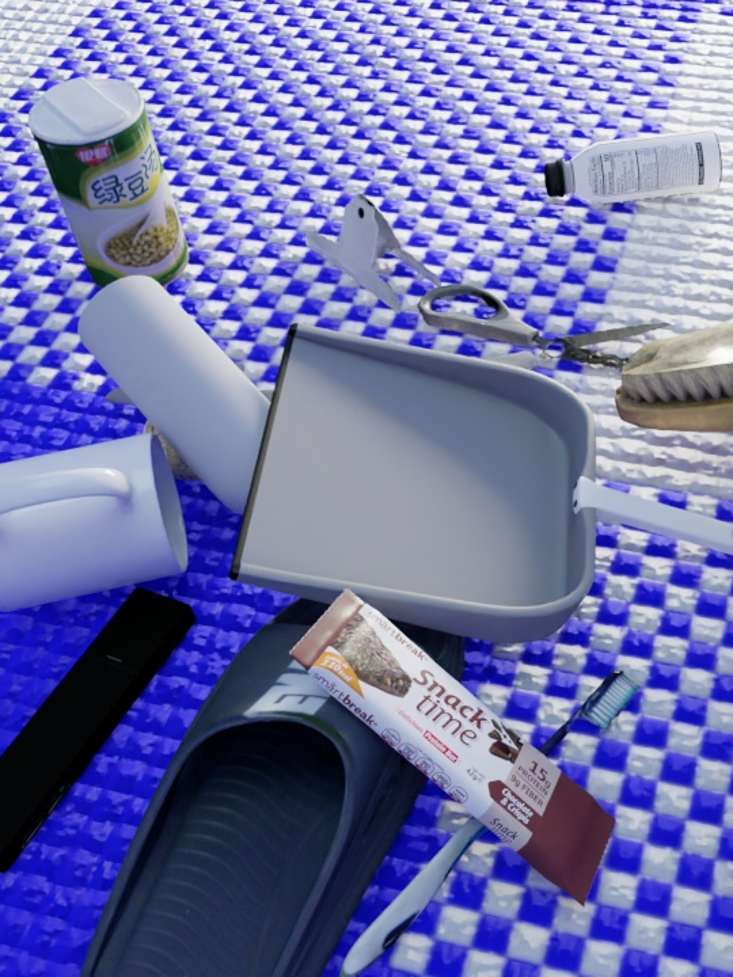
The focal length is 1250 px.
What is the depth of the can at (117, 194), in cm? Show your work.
Edges: (81, 78), (165, 286)
True size ≈ 14.0 cm
Size in the image = √((165 − 81)² + (286 − 78)²) = 224 px
Distance from the camera = focal length × true size / size in the image = 1250 × 14.0 / 224 = 78.1 cm
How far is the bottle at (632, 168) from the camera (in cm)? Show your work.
Edges: (544, 180), (721, 159)
True size ≈ 11.9 cm
Size in the image = √((721 − 544)² + (180 − 159)²) = 178 px
Distance from the camera = focal length × true size / size in the image = 1250 × 11.9 / 178 = 83.6 cm
